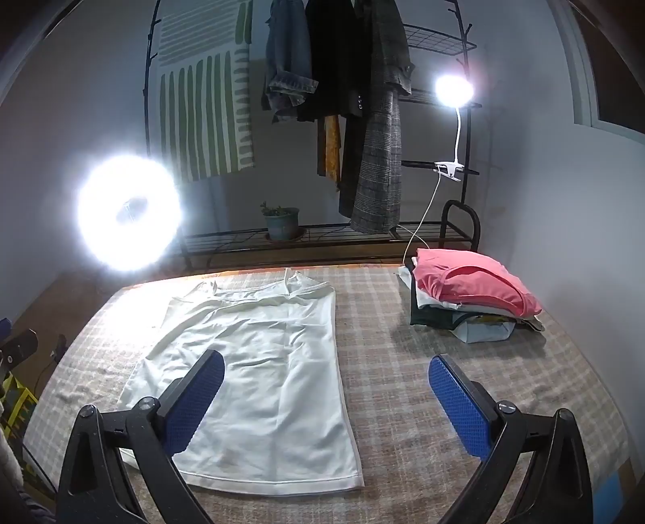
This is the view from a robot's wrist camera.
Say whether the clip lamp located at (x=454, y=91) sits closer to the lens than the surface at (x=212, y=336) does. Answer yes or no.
no
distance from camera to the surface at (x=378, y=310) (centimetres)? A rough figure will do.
45 cm
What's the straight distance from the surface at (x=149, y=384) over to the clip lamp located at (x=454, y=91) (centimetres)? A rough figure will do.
105 cm
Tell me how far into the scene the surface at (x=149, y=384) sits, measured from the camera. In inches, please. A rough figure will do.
12 in
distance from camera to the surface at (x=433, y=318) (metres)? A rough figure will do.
0.37 m
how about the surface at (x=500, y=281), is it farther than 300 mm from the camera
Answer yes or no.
yes
